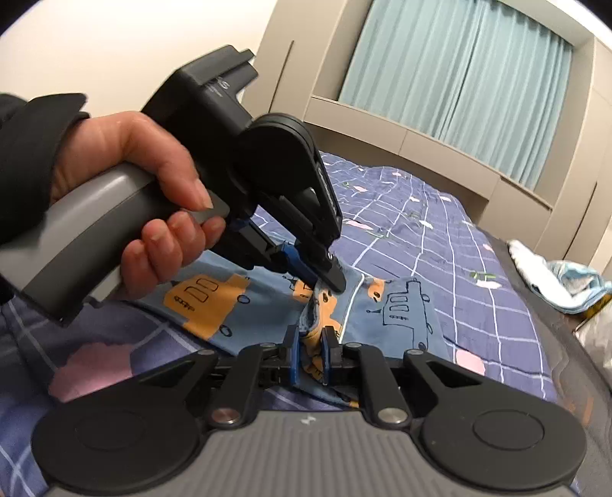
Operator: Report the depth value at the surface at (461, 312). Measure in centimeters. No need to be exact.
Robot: 31 cm
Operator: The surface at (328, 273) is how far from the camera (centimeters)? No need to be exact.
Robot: 21 cm
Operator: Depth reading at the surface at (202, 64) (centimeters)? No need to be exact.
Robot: 11 cm
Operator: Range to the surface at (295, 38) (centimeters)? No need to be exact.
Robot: 154 cm
